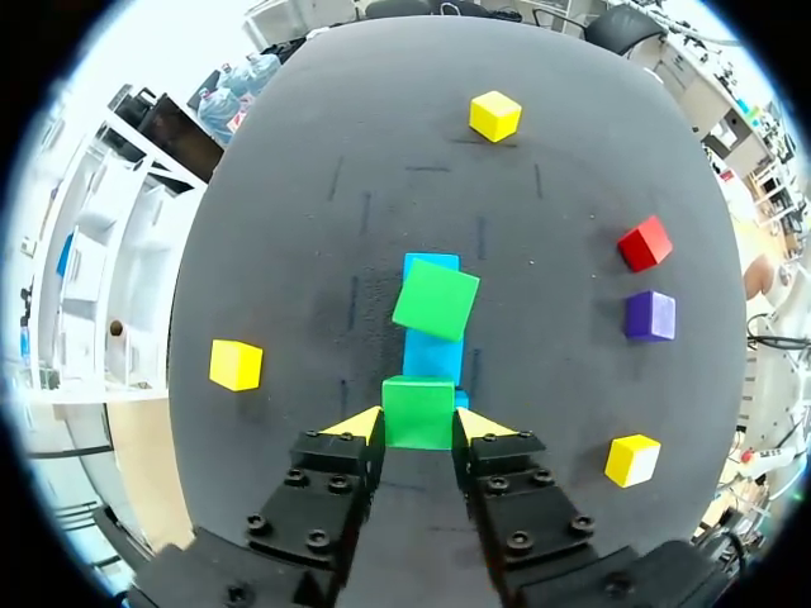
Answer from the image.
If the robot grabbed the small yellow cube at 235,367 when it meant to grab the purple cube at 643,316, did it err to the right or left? Left
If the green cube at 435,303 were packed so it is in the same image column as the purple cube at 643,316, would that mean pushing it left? No
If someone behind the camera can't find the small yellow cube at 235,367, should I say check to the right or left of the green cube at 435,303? Left
